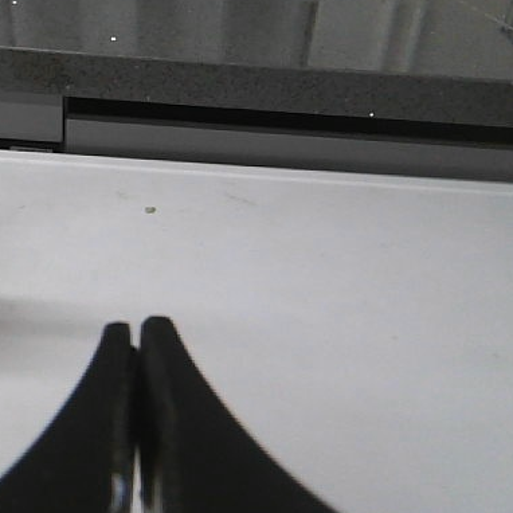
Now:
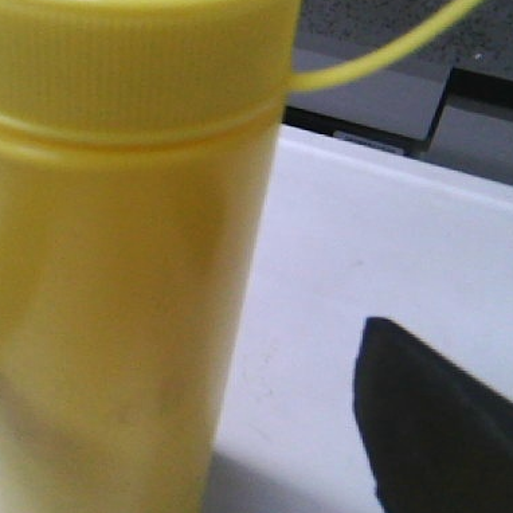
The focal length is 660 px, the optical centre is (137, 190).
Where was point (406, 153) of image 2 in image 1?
[52, 151]
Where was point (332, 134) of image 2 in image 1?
[8, 149]
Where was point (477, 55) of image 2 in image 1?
[67, 87]
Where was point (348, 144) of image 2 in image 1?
[18, 151]
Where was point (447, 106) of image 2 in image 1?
[68, 119]
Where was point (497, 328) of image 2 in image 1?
[94, 220]
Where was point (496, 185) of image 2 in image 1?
[102, 158]
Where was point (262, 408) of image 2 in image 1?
out of view
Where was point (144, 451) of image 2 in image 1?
out of view
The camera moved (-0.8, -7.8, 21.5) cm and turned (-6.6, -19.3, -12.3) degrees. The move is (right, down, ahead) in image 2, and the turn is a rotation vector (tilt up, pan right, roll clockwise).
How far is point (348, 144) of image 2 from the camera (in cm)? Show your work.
Same point in image 1: (18, 151)
Lens distortion: small
Corrected for the turn = (18, 151) rotated by (6.6, 19.3, 12.3) degrees = (261, 73)
Parallax in x = 261 - 348 = -87 px
Pixels from centre = 261 - 137 = 124 px
Depth = (focal length * move right - pixels from centre * move ahead) / parallax = (660 * (-0.8) - 124 * 21.5) / (-87) = (-528 - 2666) / (-87) = -3194 / (-87) = 36.7 cm
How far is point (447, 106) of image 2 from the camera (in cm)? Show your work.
Same point in image 1: (68, 119)
Lens distortion: small
Corrected for the turn = (68, 119) rotated by (6.6, 19.3, 12.3) degrees = (319, 49)
Parallax in x = 319 - 447 = -128 px
Pixels from centre = 319 - 137 = 182 px
Depth = (focal length * move right - pixels from centre * move ahead) / parallax = (660 * (-0.8) - 182 * 21.5) / (-128) = (-528 - 3913) / (-128) = -4441 / (-128) = 34.7 cm
